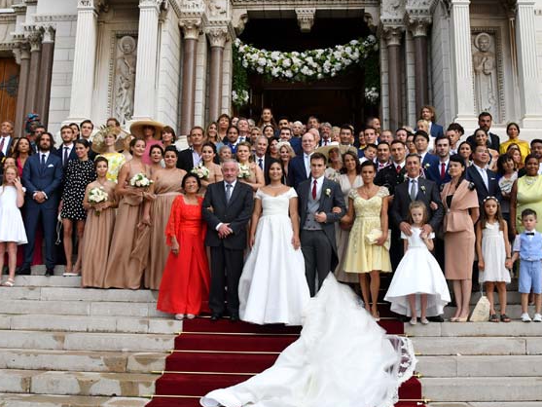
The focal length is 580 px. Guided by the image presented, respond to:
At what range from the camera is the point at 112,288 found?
737 centimetres

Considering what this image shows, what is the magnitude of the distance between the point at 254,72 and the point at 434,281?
1134cm

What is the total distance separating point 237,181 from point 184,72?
28.1 feet

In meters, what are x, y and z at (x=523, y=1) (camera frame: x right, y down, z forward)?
(5.26, -4.21, 12.56)

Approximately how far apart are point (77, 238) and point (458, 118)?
7.97 m

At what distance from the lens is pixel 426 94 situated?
14367 millimetres

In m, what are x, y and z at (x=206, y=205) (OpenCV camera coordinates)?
(-0.75, 0.03, 6.73)

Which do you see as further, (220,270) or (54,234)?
(54,234)

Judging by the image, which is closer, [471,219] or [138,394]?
[138,394]

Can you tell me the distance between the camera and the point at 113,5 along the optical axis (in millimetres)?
14205

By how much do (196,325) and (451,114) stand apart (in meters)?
8.51

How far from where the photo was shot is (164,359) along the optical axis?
18.2ft

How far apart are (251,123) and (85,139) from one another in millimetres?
3362

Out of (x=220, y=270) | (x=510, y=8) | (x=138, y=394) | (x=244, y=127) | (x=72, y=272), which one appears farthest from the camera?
(x=510, y=8)

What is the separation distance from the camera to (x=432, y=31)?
47.3 ft

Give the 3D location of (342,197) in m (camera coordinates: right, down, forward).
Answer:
(0.82, -0.07, 6.82)

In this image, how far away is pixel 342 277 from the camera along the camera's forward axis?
6.90m

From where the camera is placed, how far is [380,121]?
1521cm

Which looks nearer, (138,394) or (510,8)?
(138,394)

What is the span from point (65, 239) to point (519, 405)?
5768mm

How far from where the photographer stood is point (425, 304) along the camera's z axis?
633 centimetres

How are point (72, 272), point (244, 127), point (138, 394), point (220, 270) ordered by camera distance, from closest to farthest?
point (138, 394) → point (220, 270) → point (72, 272) → point (244, 127)

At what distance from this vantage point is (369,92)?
1554 cm
